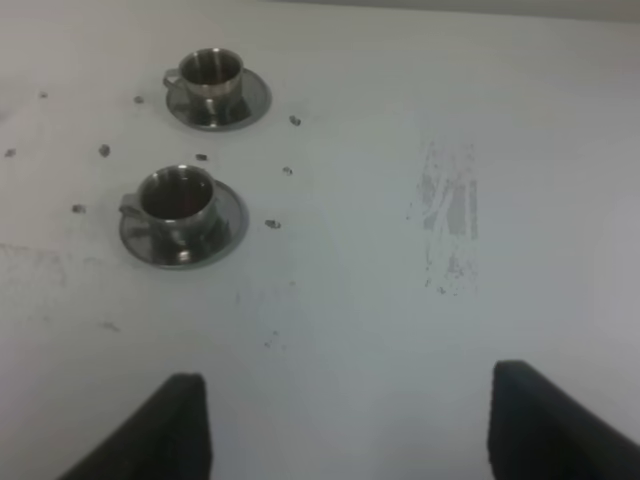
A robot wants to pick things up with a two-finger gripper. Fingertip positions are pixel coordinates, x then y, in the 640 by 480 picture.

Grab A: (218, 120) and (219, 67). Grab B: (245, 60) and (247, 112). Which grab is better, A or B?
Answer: A

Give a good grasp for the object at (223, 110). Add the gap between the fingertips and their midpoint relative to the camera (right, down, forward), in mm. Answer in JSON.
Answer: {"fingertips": [[177, 111], [260, 92]], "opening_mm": 79, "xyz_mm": [-91, -131, 558]}

